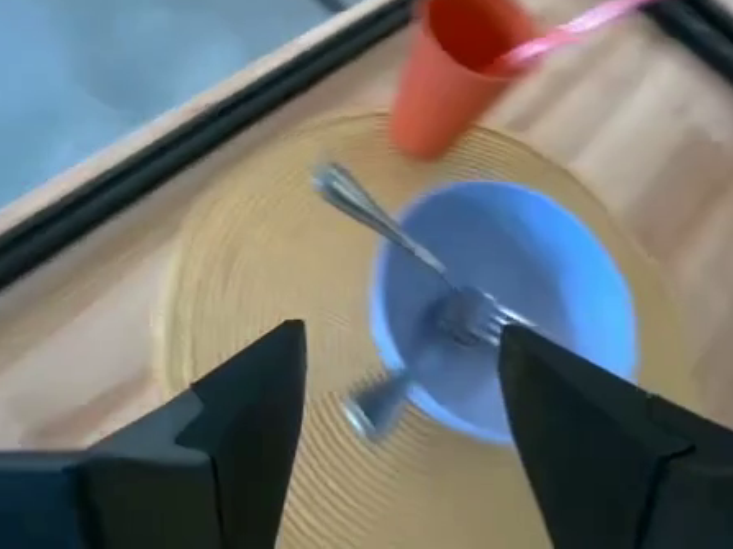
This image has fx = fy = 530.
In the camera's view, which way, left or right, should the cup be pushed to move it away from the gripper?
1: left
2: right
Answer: 2: right
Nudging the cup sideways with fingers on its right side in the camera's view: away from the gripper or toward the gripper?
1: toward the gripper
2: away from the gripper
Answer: 1: toward the gripper
